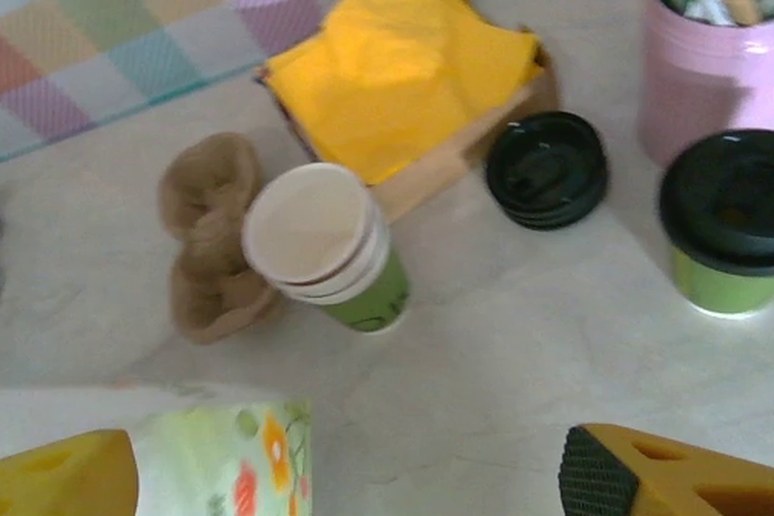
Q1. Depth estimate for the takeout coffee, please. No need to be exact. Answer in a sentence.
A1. The camera is separated from the takeout coffee by 31 cm.

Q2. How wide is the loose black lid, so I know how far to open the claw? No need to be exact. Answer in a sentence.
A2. The breadth of the loose black lid is about 9 cm.

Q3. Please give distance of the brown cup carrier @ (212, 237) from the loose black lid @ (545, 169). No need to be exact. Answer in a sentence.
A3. The distance of the brown cup carrier from the loose black lid is about 29 cm.

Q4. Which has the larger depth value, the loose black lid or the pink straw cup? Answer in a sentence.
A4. As for the loose black lid and the pink straw cup, the farther away is the loose black lid.

